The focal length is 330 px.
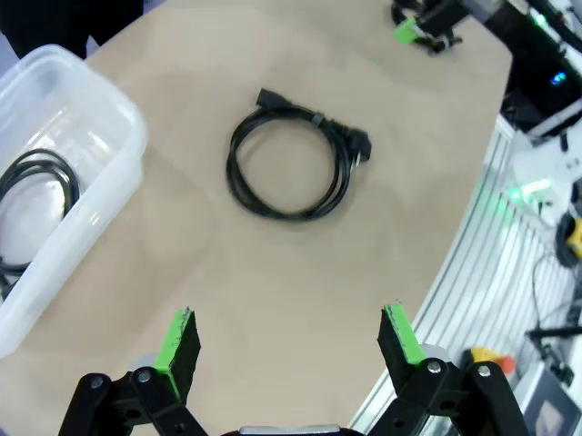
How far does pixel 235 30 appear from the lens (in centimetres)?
45.0

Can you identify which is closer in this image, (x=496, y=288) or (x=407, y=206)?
(x=407, y=206)

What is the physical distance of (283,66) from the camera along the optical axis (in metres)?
0.448

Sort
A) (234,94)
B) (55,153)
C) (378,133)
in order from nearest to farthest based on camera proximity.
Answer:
1. (55,153)
2. (234,94)
3. (378,133)

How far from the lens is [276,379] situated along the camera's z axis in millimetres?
342

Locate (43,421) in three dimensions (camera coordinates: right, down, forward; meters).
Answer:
(-0.297, 0.239, 0.259)

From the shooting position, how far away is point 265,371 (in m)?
0.342

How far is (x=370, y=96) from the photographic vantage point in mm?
469

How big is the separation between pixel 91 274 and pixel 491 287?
0.724 m

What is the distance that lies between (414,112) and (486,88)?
243 millimetres

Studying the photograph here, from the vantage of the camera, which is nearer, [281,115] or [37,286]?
[37,286]

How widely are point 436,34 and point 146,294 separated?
43.1 cm

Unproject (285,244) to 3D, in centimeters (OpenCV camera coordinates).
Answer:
(-0.6, 2.5, 38.3)

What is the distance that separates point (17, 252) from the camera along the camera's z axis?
298 mm

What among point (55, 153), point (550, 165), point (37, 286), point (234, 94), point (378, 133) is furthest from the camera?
point (550, 165)

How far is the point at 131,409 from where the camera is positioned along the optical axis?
85 millimetres

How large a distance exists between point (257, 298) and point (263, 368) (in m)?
0.080

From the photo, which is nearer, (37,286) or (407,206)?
(37,286)

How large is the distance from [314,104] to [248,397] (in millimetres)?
386

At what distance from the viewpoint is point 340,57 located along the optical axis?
47.9 cm

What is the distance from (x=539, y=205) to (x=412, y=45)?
0.486 metres

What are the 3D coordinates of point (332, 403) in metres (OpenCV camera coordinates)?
(0.050, 0.214, 0.348)

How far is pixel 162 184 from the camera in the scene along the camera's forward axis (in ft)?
1.205
